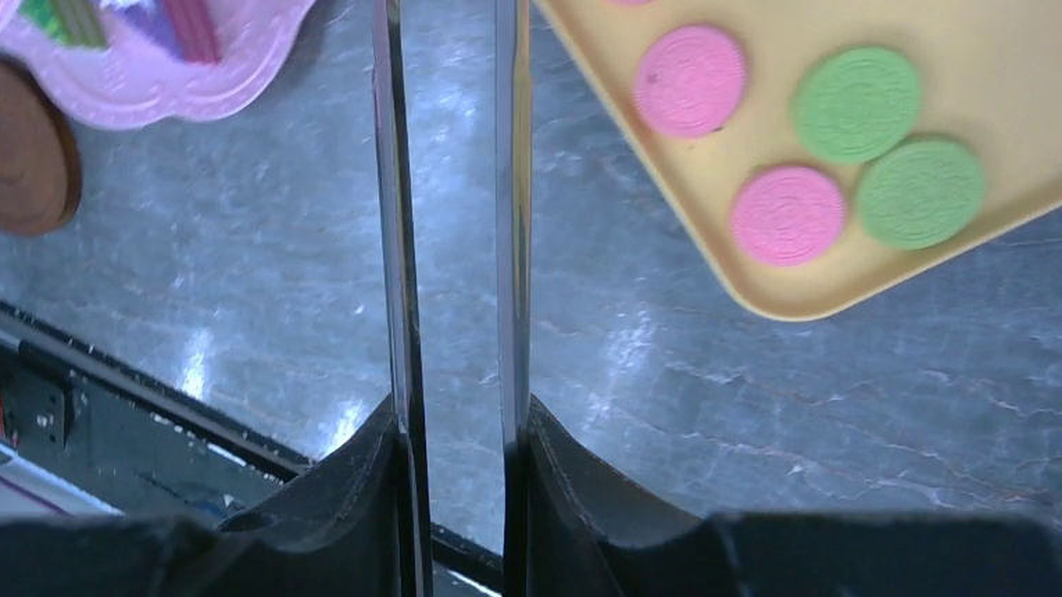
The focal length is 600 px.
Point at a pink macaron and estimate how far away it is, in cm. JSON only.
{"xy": [790, 202], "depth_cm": 25.6}
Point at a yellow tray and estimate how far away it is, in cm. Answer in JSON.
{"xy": [982, 45], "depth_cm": 22.3}
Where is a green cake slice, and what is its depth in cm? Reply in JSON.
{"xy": [63, 28], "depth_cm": 30.0}
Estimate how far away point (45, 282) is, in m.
0.417
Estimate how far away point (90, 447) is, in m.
0.467
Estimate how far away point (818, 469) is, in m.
0.310
